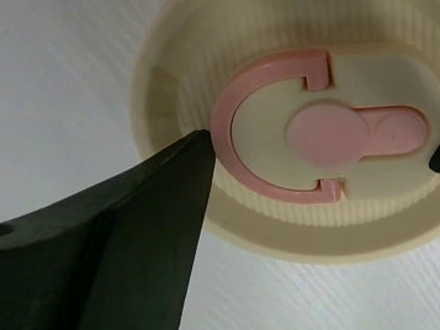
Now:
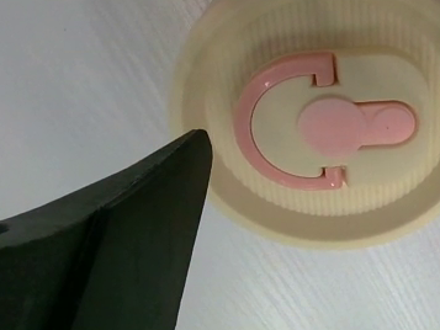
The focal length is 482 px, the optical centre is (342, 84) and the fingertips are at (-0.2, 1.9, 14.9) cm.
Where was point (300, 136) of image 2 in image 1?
[289, 146]
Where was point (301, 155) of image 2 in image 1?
[292, 167]
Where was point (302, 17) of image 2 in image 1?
[288, 8]
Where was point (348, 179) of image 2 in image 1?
[347, 191]
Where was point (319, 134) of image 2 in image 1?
[312, 145]
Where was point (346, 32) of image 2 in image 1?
[343, 24]
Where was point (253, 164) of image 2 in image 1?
[236, 176]
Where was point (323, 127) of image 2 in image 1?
[316, 137]
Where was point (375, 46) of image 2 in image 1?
[378, 41]
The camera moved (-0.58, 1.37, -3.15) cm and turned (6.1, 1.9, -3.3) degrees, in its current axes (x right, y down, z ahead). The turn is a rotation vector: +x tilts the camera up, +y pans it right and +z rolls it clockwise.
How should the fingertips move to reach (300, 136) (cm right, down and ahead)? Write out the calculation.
In image 1: (289, 146)
Lens distortion: small
With the camera's turn undone = (289, 146) rotated by (-6.1, -1.9, 3.3) degrees = (266, 196)
Shift in y = 196 - 136 = 60 px
Pixels from centre = 196 - 84 = 112 px
Depth = (focal length * move down - pixels from centre * move ahead) / shift = (482 * 1.37 - 112 * (-3.15)) / 60 = (660.34 - (-352.8)) / 60 = 1013.14 / 60 = 16.9 cm
Right of the camera = (x - centre x) * depth / focal length = (300 - 342) * 16.9 / 482 = -1.5 cm
Down from the camera = (y - centre y) * depth / focal length = (136 - 84) * 16.9 / 482 = 1.8 cm
From the fingertips = (right, down, depth) - fingertips = (-1.5, 1.8, 16.9) - (-0.2, 1.9, 14.9) = (-1.3, -0.1, 2.0) cm
Between the fingers? maybe
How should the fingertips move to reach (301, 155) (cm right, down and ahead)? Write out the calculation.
In image 1: (292, 167)
Lens distortion: small
With the camera's turn undone = (292, 167) rotated by (-6.1, -1.9, 3.3) degrees = (268, 218)
Shift in y = 218 - 155 = 63 px
Pixels from centre = 218 - 84 = 134 px
Depth = (focal length * move down - pixels from centre * move ahead) / shift = (482 * 1.37 - 134 * (-3.15)) / 63 = (660.34 - (-422.1)) / 63 = 1082.44 / 63 = 17.2 cm
Right of the camera = (x - centre x) * depth / focal length = (301 - 342) * 17.2 / 482 = -1.5 cm
Down from the camera = (y - centre y) * depth / focal length = (155 - 84) * 17.2 / 482 = 2.5 cm
From the fingertips = (right, down, depth) - fingertips = (-1.5, 2.5, 17.2) - (-0.2, 1.9, 14.9) = (-1.3, 0.6, 2.3) cm
Between the fingers? no
